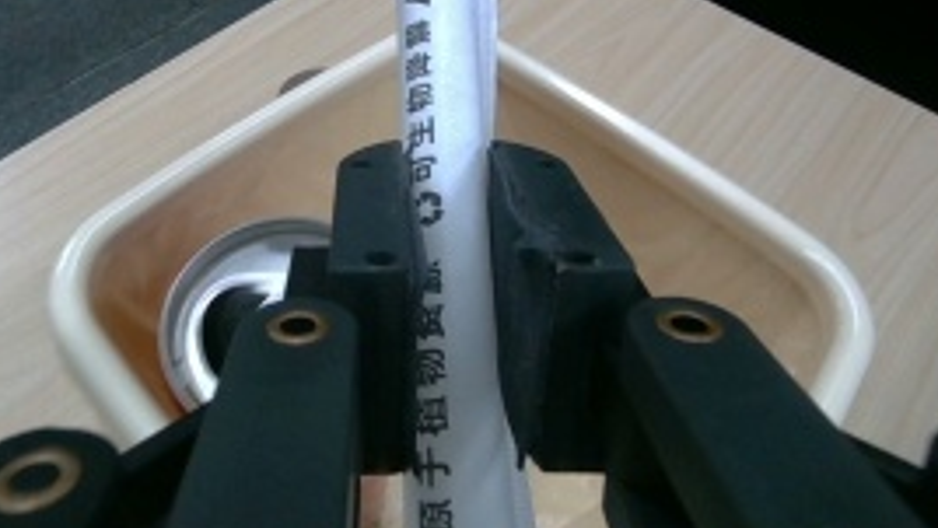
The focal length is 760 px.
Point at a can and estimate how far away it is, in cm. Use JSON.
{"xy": [232, 277], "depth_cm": 17.4}
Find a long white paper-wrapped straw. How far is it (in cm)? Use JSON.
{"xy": [467, 505], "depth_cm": 8.5}
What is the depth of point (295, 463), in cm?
5.5
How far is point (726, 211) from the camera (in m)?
0.208
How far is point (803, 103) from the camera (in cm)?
44.5
